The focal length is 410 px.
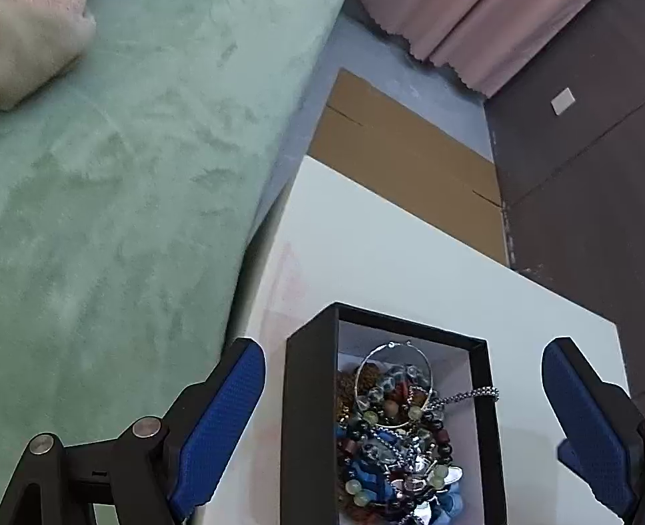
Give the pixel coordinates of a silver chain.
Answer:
[468,395]

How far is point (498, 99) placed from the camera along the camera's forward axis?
5.050 feet

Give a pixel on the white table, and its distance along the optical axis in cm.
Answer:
(411,274), 30.8 cm

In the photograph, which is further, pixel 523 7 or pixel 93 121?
pixel 523 7

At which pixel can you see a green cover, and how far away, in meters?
(51, 181), 0.201 meters

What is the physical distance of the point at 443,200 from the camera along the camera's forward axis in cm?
114.2

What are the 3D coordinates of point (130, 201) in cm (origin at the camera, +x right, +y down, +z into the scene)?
(-11.6, -3.3, 22.4)

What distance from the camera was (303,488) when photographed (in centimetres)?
16.7

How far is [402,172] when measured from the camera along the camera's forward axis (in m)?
1.117

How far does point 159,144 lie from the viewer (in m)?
0.252

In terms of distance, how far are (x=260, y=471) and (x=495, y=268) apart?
282mm

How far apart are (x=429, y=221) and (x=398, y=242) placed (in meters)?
0.788

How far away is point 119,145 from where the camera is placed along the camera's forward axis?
9.26 inches

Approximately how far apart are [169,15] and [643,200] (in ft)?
3.336

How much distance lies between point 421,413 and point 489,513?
71 mm

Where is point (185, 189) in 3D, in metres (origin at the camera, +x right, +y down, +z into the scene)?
(-0.089, -0.044, 0.248)

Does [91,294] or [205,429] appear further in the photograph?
[91,294]

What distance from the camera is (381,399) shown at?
0.712 ft

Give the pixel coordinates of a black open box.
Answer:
[308, 441]

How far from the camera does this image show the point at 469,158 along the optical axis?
1.345m

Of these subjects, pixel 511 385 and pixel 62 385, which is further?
pixel 511 385
